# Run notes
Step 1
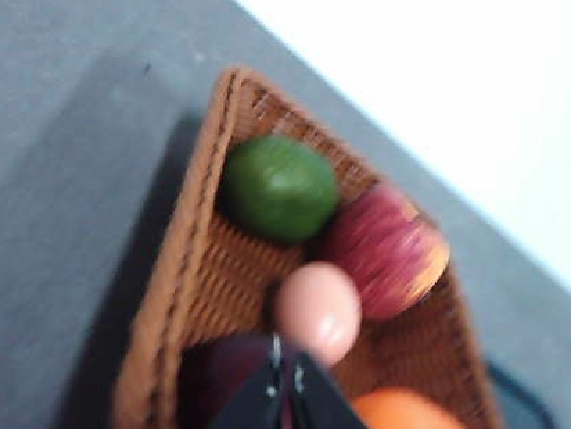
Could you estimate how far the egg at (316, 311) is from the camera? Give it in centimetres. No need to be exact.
30
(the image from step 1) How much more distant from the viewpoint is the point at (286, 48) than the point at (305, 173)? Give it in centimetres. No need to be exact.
34
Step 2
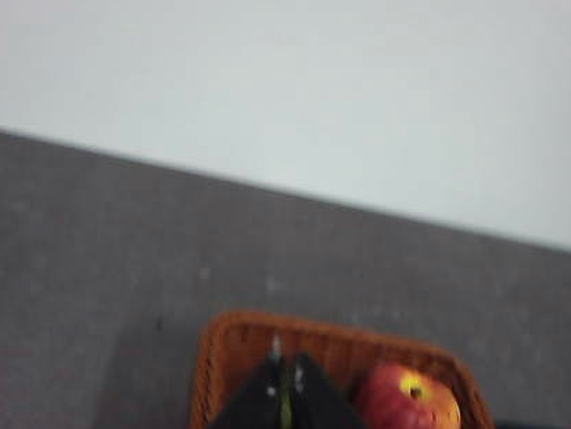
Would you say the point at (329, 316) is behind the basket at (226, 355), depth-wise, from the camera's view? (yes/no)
yes
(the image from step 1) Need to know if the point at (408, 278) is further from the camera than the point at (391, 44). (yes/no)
no
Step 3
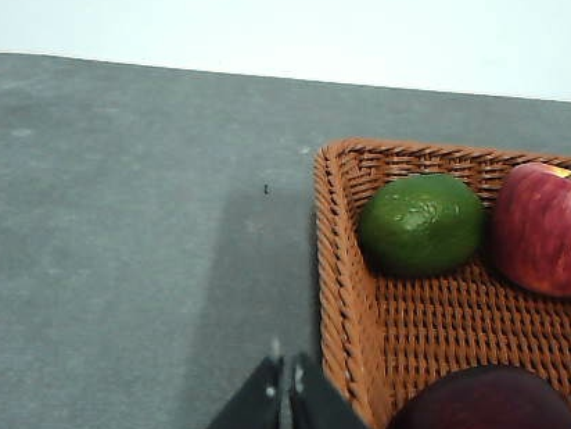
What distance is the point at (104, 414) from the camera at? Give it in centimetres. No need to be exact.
28
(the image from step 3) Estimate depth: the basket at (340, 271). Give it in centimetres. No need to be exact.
27
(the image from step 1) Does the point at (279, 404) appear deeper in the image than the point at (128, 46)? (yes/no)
no
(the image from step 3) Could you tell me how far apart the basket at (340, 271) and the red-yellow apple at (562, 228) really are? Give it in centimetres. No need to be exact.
13
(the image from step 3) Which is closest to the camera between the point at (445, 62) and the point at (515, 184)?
point at (515, 184)
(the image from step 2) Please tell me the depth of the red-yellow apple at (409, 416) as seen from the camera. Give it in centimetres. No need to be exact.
38
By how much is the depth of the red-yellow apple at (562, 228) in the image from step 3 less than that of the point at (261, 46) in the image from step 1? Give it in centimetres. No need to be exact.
30
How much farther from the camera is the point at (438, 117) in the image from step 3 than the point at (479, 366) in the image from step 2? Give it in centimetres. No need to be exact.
9
